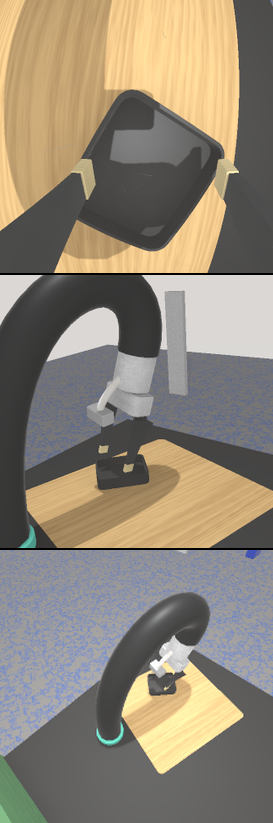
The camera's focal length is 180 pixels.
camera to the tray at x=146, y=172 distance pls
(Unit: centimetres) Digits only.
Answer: 13.8
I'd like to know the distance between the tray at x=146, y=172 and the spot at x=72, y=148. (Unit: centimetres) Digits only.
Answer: 6.2
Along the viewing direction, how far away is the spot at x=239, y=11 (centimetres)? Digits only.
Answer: 13.3
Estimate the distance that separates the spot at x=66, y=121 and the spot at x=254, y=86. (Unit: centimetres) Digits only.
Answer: 17.2
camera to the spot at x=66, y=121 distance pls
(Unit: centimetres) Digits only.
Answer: 13.4
